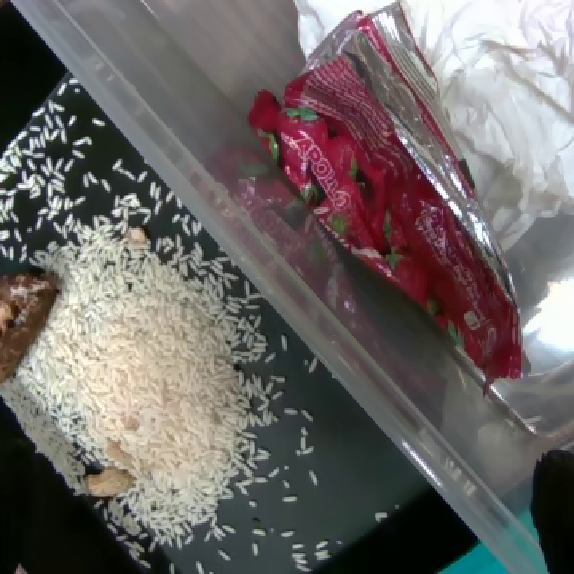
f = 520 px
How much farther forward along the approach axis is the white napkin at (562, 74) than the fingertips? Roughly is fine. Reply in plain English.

In the pointing direction, the distance still to close between the jaws and the white napkin at (562, 74) is 10 centimeters.

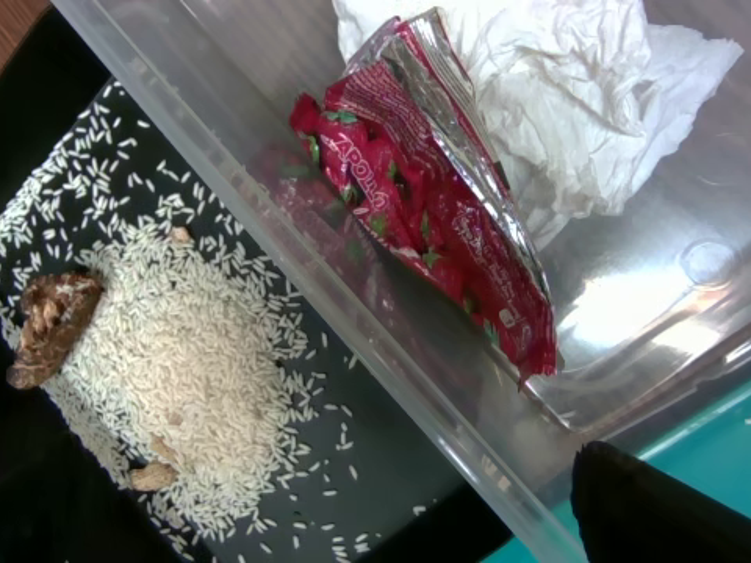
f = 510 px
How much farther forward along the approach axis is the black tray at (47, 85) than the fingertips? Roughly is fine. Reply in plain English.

In the pointing direction, the distance still to close between the jaws and the black tray at (47, 85) is 17 centimeters.

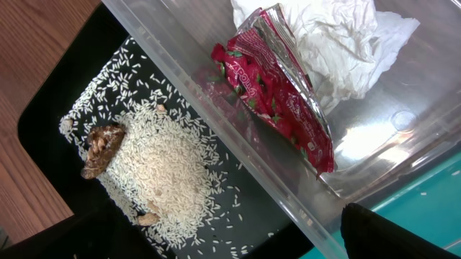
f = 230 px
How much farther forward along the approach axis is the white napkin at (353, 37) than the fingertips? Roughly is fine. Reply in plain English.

In the pointing direction, the distance still to close between the jaws and the white napkin at (353, 37) is 10 centimeters.

